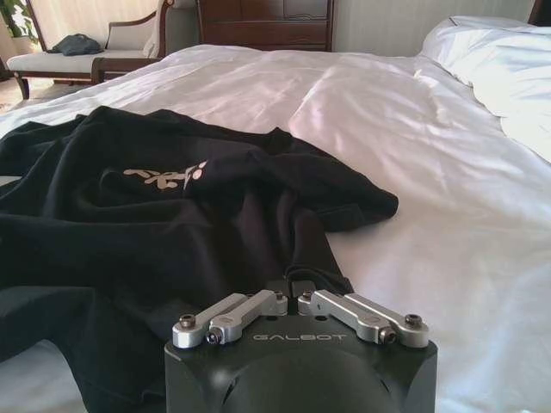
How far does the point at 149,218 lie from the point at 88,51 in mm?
3517

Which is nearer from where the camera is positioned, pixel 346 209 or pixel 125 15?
pixel 346 209

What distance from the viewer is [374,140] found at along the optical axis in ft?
1.861

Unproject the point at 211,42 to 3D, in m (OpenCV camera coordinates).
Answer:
(-0.501, -1.398, 2.811)

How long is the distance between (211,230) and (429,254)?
0.645ft

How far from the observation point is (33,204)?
0.406 meters

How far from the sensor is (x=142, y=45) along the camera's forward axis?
328.7 centimetres

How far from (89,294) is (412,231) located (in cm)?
29.2

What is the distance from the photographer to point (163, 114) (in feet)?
1.898

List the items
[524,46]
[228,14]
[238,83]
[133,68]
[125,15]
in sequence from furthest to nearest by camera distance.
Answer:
[125,15] → [228,14] → [133,68] → [238,83] → [524,46]

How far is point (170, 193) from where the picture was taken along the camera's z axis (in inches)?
16.82

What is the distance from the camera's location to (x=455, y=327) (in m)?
0.238

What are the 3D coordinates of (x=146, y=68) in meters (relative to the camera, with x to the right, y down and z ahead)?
(-0.439, -0.499, 1.187)

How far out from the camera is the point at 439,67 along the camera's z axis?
1061 millimetres

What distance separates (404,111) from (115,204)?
1.885 ft

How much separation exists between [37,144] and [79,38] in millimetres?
3376

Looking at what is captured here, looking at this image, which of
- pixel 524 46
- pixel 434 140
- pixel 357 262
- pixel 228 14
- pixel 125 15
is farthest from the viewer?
pixel 125 15

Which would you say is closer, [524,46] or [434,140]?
[434,140]

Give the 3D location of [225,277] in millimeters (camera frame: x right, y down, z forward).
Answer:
(-35, 52, 258)

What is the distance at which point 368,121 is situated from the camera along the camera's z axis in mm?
636

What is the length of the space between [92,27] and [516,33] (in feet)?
12.659

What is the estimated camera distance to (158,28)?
262.2 centimetres

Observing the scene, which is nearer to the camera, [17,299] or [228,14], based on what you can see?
[17,299]
